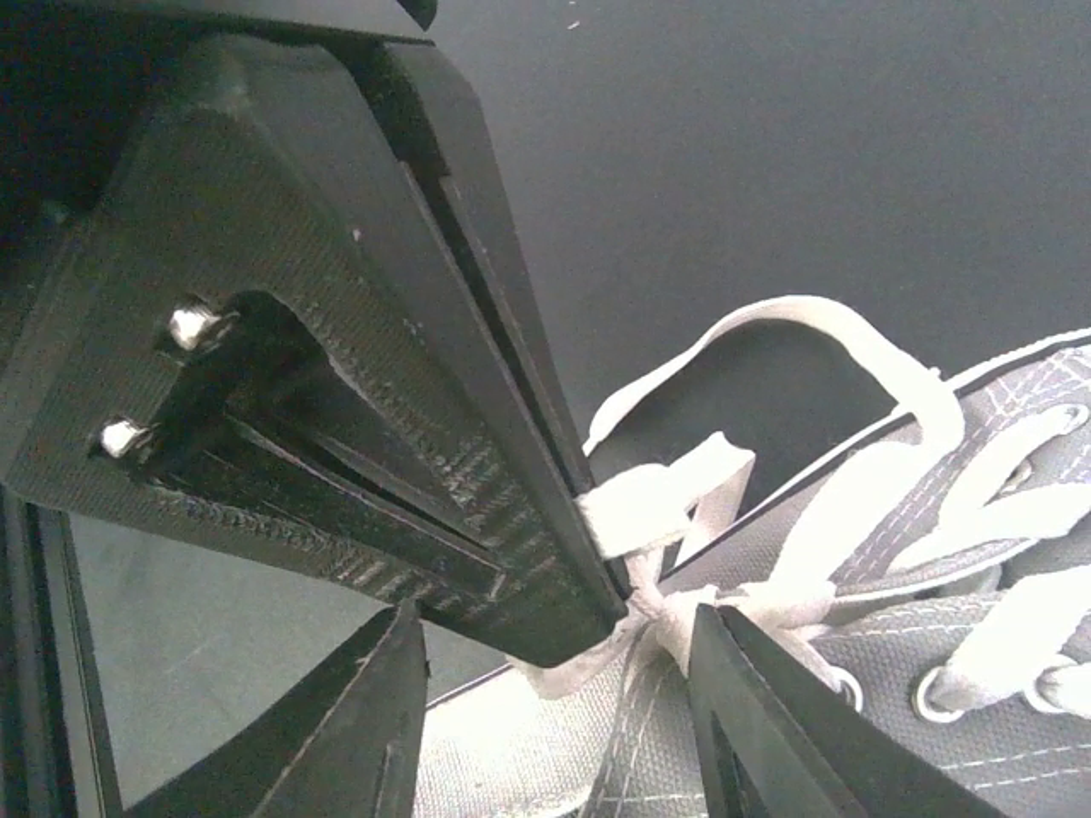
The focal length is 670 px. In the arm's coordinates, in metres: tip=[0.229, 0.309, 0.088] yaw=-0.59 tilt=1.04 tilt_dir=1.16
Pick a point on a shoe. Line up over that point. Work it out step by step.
Shoe: pixel (895, 563)
Where the gripper would land: (557, 643)
Offset right in the image: about 0.053 m
Offset up in the image: about 0.018 m
Image right, in the arm's axes = (cos(yaw), sin(yaw)) = (cos(-0.59), sin(-0.59)) = (0.831, -0.556)
Image up, in the arm's axes = (-sin(yaw), cos(yaw)) = (0.556, 0.831)
Move = offset right * image right + offset up * image up = 0.053 * (0.831, -0.556) + 0.018 * (0.556, 0.831) = (0.054, -0.015) m
Goal = tip + move = (0.229, 0.309) + (0.054, -0.015) = (0.283, 0.294) m
Length of the move = sqrt(0.054^2 + (-0.015)^2) = 0.056 m
Already lined up (within 0.02 m)? 0.056 >= 0.02, so no
